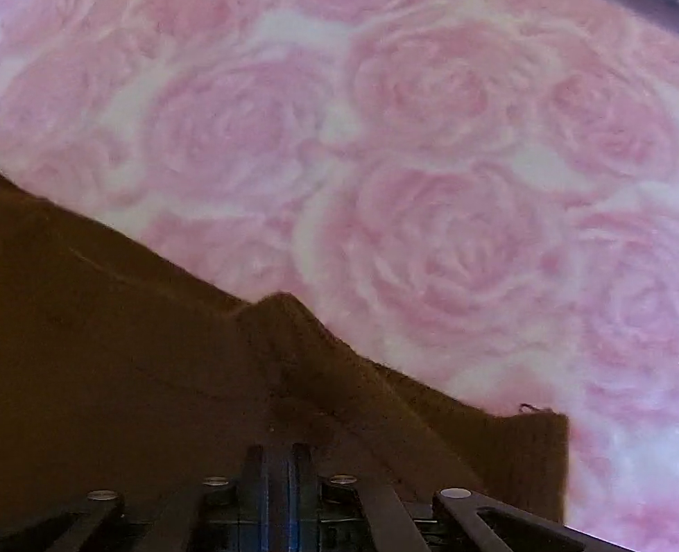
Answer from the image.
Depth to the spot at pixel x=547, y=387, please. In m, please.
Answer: 0.207 metres
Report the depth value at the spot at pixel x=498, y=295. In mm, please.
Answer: 230 millimetres
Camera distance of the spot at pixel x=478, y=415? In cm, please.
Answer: 19.2 centimetres
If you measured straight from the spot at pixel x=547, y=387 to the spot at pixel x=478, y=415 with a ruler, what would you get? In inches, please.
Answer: 1.5 inches
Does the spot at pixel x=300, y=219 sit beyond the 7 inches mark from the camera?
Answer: yes
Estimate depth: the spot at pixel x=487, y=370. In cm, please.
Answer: 21.2 centimetres
